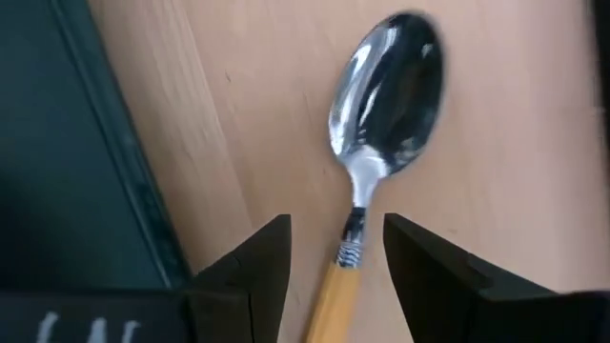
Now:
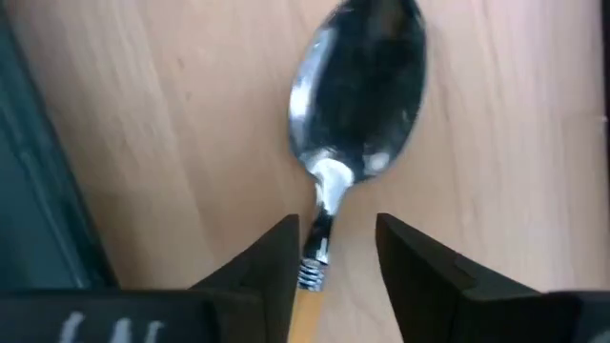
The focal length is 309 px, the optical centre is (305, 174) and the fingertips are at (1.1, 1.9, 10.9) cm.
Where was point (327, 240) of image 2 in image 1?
[361, 227]
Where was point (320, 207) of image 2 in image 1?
[356, 197]
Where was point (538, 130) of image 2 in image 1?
[538, 125]
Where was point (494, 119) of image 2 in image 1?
[498, 117]
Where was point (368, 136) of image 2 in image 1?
[396, 136]
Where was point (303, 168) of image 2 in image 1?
[341, 164]
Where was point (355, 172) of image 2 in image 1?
[385, 167]
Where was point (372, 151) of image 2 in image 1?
[399, 148]
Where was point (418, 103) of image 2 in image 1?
[438, 106]
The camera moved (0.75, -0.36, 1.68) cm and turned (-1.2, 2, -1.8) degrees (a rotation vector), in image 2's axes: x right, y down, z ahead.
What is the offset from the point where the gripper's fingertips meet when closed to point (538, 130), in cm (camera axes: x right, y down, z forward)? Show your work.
Match in image 1: (538, 125)
Lens distortion: small
Corrected for the turn = (538, 125) rotated by (1.2, -2, 1.8) degrees = (524, 127)
Parallax in x = 524 - 538 = -14 px
Pixels from centre = 524 - 305 = 219 px
Depth = (focal length · move right - pixels from centre · move ahead) / parallax = (309 · 0.75 - 219 · 1.68) / (-14) = (231.75 - 367.92) / (-14) = -136.17 / (-14) = 9.7 cm
Right of the camera = (x - centre x) · depth / focal length = (538 - 305) · 9.7 / 309 = 7.3 cm
Down from the camera = (y - centre y) · depth / focal length = (130 - 174) · 9.7 / 309 = -1.4 cm
From the fingertips = (right, down, depth) - fingertips = (7.3, -1.4, 9.7) - (1.1, 1.9, 10.9) = (6.2, -3.3, -1.2) cm
Between the fingers? no
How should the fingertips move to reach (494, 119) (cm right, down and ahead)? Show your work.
Match in image 1: (498, 117)
Lens distortion: small
Corrected for the turn = (498, 117) rotated by (1.2, -2, 1.8) degrees = (486, 117)
Parallax in x = 486 - 494 = -8 px, too small to triangulate
Depth ≈ 10.2 cm
Right of the camera = (x - centre x) · depth / focal length = (494 - 305) · 10.2 / 309 = 6.2 cm
Down from the camera = (y - centre y) · depth / focal length = (119 - 174) · 10.2 / 309 = -1.8 cm
From the fingertips = (right, down, depth) - fingertips = (6.2, -1.8, 10.2) - (1.1, 1.9, 10.9) = (5.1, -3.7, -0.7) cm
Between the fingers? no
